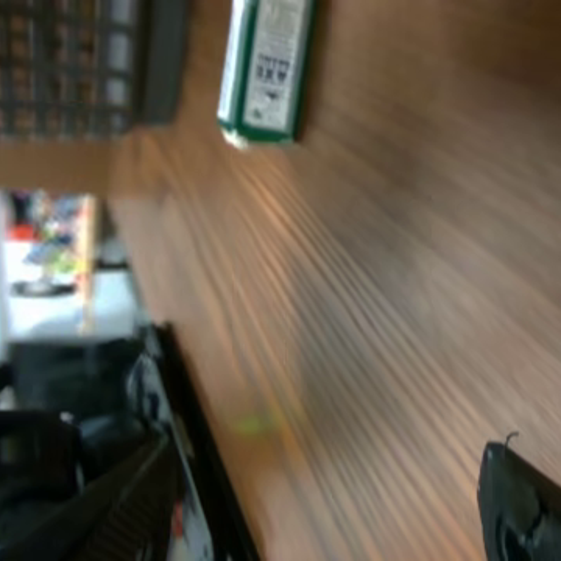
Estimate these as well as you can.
Query: gripper to the green packet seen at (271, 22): go left or go right? Answer in a sentence.
Result: To bring the tool in line with the green packet, nudge it left.
Query: In the gripper's own coordinates, how far up or down is the green packet from its approach axis? A rough figure will do. Answer in a sentence.
Result: The up/down offset of the green packet from the tool axis, in the gripper's frame, is 8 cm up.
Query: What advance is still needed to bring the fingertips level with the green packet? A rough figure will do. Answer in a sentence.
Result: The forward offset of the green packet from the gripper's fingertips along the tool axis is 19 cm.
